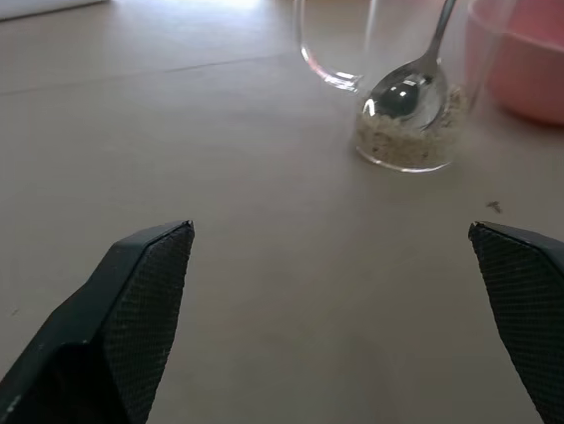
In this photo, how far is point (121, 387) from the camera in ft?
0.208

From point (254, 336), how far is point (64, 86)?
232mm

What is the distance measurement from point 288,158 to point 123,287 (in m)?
0.170

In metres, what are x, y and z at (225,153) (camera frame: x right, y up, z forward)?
(-0.032, 0.034, 0.228)

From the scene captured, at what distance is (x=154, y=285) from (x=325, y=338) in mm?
84

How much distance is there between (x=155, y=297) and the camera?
0.251 ft

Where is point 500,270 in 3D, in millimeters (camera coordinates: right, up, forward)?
(50, -13, 88)

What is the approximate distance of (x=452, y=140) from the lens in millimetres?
216

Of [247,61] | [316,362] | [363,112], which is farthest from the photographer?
[247,61]

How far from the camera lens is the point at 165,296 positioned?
3.23 inches

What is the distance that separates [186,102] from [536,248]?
237 mm

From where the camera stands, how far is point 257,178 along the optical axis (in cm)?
21.3

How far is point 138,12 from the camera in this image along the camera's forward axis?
381 millimetres

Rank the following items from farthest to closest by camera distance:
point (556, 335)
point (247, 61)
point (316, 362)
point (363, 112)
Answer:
point (247, 61), point (363, 112), point (316, 362), point (556, 335)

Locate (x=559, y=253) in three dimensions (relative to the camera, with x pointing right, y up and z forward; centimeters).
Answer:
(5.2, -0.8, 7.1)

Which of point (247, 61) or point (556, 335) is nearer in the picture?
point (556, 335)

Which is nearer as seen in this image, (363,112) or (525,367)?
(525,367)

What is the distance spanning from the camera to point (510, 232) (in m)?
0.087

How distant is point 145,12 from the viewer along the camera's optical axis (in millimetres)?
382

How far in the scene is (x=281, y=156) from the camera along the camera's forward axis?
228mm

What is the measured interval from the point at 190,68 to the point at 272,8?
0.514ft

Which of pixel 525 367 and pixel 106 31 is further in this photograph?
pixel 106 31

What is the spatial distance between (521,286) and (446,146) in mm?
153
